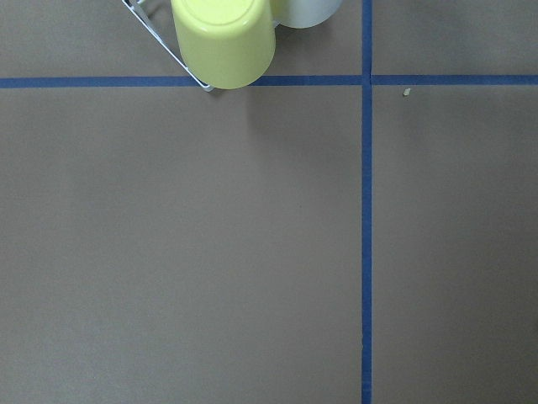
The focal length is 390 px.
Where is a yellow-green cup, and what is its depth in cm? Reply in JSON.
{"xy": [224, 37], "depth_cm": 23.3}
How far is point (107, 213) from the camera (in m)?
0.39
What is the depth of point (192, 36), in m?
0.24
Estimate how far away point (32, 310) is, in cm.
39.4
